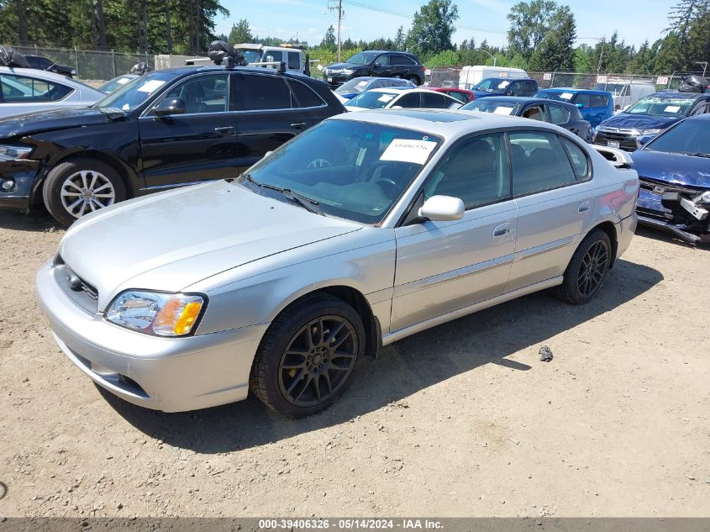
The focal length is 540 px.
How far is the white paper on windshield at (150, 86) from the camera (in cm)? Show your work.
Opposite edges: (137, 90), (165, 82)
True span ≈ 33.9 cm
Span in pixels = √((165 − 137)² + (90 − 82)²) = 29 px
Depth = focal length × true span ÷ span in pixels = 540 × 33.9 ÷ 29 = 631.2 cm
